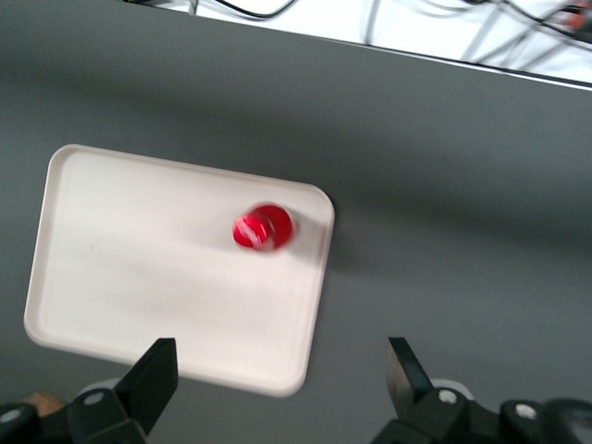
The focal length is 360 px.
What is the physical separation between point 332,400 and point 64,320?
366 mm

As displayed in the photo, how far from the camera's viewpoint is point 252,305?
45.3cm

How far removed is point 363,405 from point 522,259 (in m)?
0.270

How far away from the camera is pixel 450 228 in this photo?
1.450 feet

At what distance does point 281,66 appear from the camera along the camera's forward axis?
449mm

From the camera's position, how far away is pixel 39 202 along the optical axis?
0.466m

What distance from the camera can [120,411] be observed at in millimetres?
90

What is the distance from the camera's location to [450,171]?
1.446ft

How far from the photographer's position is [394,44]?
1.494 ft

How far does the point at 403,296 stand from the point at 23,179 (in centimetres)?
51.8

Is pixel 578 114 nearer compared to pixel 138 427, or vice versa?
pixel 138 427

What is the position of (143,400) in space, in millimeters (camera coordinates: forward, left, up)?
(111, 49, -56)

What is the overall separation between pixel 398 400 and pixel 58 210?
0.499 m

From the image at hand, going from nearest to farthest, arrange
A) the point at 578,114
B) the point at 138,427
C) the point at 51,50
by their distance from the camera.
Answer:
1. the point at 138,427
2. the point at 578,114
3. the point at 51,50

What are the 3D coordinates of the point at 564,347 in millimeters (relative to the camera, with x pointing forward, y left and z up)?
(438, -328, -155)

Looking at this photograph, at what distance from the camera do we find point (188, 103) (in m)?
0.455

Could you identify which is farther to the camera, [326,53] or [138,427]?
[326,53]

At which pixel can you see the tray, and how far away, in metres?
[138, 260], 0.460 metres
